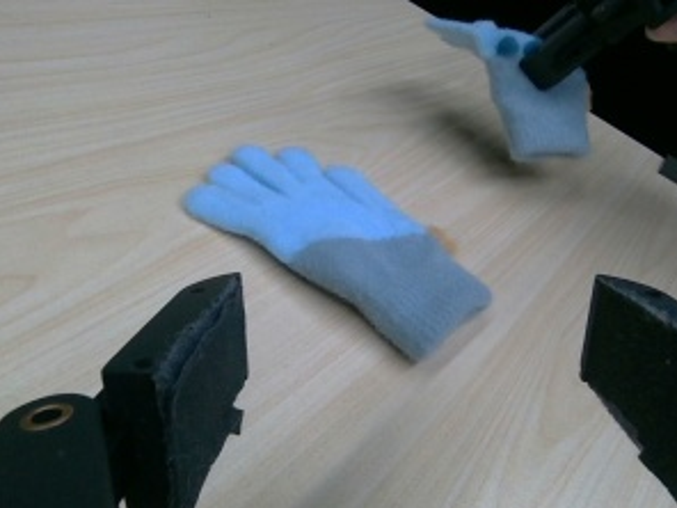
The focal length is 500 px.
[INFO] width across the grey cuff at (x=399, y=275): 0.059 metres
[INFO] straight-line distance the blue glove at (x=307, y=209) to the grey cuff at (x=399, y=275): 0.053 metres
